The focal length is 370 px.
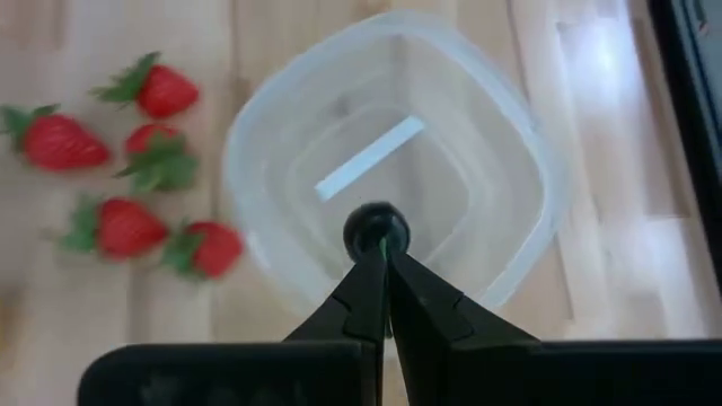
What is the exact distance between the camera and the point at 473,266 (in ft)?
0.787

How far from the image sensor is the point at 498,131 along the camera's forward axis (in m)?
0.265

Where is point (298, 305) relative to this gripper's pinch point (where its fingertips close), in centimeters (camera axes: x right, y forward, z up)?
(-4.7, 10.8, -4.2)

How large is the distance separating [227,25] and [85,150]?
0.388 feet

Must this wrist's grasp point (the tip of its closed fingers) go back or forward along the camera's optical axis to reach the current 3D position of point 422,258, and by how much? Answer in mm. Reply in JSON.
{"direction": "forward", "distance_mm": 124}

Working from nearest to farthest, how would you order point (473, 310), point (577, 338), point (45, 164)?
point (473, 310)
point (45, 164)
point (577, 338)

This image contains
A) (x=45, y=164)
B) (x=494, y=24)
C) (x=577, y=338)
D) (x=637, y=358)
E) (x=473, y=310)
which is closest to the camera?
(x=637, y=358)

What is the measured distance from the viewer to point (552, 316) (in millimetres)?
246

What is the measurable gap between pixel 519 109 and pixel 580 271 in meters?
0.124

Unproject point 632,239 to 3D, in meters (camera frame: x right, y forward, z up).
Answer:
(0.202, 0.269, -0.028)

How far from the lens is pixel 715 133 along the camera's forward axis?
283mm

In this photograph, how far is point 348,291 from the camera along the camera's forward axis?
0.249 ft

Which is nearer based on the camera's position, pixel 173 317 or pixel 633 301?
pixel 173 317

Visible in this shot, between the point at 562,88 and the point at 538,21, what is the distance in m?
0.059

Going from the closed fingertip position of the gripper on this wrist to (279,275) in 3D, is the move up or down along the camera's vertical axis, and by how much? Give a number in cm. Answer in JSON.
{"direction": "down", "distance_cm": 2.5}

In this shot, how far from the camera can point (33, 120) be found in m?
0.187

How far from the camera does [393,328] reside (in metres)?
0.095

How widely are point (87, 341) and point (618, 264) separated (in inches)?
13.45

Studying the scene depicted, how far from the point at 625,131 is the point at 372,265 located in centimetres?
29.4

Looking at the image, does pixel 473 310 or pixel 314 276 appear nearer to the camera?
pixel 473 310

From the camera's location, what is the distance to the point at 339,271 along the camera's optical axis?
8.81 inches

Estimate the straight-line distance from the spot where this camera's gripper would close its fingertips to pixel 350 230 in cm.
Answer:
2.7

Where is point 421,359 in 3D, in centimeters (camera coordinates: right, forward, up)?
(1.2, 7.4, -3.2)

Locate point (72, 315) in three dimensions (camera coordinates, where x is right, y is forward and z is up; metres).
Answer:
(-0.155, 0.195, -0.061)

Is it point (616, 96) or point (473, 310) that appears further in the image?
point (616, 96)

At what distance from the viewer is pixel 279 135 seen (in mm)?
234

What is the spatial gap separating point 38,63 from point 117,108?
5.2 centimetres
